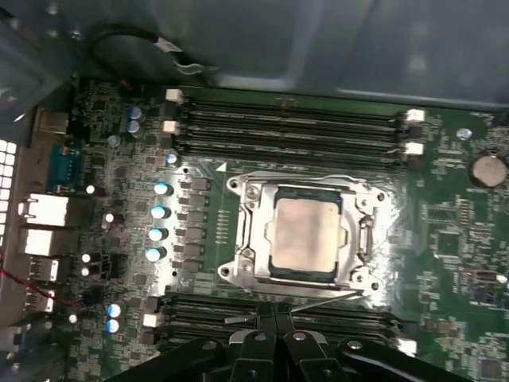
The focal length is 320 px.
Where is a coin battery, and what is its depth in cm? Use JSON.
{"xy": [487, 169], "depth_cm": 19.7}
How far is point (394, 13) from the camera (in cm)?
12.5
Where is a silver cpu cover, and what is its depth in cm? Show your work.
Pixel: (253, 231)
Endpoints: (237, 228), (372, 241)
Apparent size = sqrt((372 - 237)^2 + (241 - 228)^2) = 136 px
True size ≈ 8.4 cm
Depth = focal length * true size / apparent size = 320 * 8.4 / 136 = 19.8 cm
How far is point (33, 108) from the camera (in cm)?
17.7
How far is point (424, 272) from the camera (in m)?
0.20
